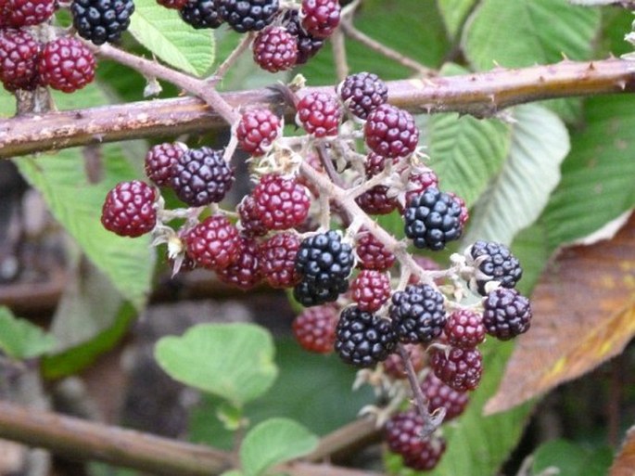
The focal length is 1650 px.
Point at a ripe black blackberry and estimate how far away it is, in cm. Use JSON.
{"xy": [363, 338], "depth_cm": 42.1}
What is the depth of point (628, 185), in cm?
58.7
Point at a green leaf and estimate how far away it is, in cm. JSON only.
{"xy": [90, 201], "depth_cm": 57.3}
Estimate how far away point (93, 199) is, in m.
0.573
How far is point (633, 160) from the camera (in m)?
0.594
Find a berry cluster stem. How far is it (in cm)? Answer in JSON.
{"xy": [172, 77], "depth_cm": 43.1}
